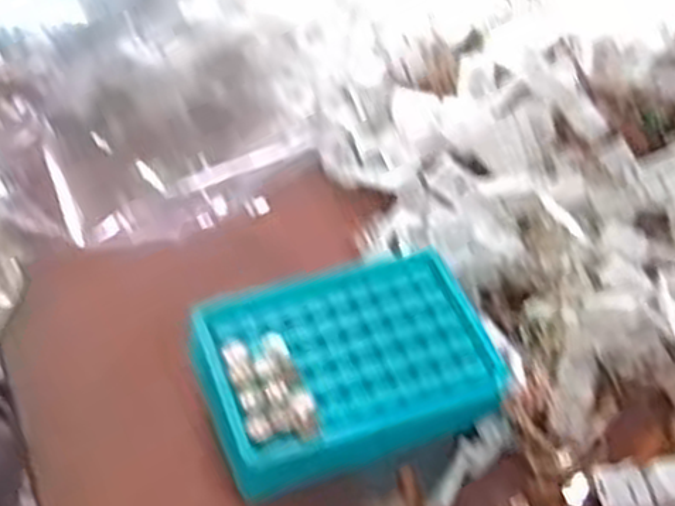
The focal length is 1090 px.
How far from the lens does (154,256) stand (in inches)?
24.09

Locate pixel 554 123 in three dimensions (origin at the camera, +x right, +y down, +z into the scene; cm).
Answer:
(12.2, -7.3, 60.9)

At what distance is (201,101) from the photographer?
0.68 m

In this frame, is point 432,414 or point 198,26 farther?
point 198,26

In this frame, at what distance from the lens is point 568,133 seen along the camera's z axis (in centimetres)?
60.8

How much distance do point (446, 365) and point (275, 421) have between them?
8.8cm

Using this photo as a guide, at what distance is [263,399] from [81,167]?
23.4 centimetres

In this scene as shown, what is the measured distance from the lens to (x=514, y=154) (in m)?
0.60

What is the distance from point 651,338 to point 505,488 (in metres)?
0.10

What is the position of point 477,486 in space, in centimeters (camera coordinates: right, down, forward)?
(6.6, 10.9, 51.4)

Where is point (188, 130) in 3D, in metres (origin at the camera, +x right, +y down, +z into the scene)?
(-0.090, -0.075, 0.662)

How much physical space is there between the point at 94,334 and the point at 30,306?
3.9 cm

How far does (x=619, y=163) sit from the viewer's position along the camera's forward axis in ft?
1.94

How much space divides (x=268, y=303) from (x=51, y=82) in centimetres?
23.1

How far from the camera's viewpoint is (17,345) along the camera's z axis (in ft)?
1.84

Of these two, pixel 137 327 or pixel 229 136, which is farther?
pixel 229 136

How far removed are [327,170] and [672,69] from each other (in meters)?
0.21

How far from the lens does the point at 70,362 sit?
551 millimetres

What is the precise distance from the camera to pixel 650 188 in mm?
578

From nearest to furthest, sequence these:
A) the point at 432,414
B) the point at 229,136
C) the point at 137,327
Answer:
the point at 432,414 → the point at 137,327 → the point at 229,136

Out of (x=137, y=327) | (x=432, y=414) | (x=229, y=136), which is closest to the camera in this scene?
(x=432, y=414)

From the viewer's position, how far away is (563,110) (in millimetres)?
602
